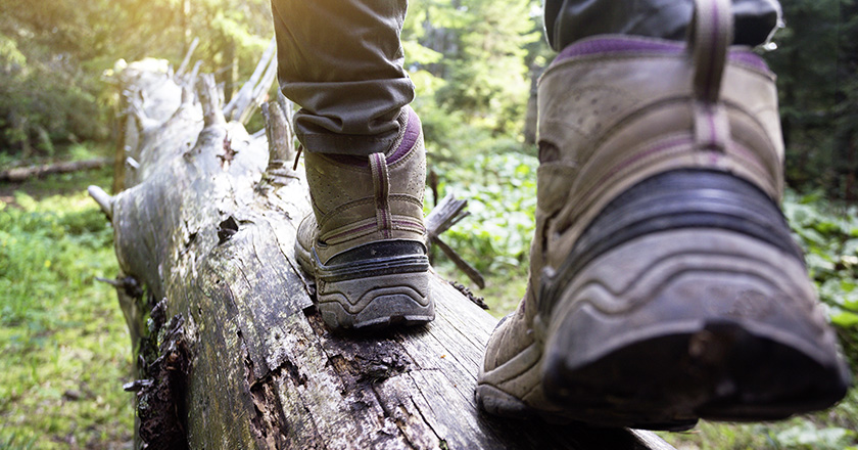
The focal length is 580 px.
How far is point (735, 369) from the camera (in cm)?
20.2
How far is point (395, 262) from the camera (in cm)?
39.9
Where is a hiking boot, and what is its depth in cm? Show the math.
Position in the image: (369, 234)
Opposite edges: (363, 326), (406, 107)
Span in pixels = √((406 - 363)² + (326 - 107)²) = 223 px
Physical span ≈ 15.5 cm
Distance from the camera = focal length × physical span / span in pixels = 580 × 15.5 / 223 = 40.3 cm
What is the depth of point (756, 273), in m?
0.206
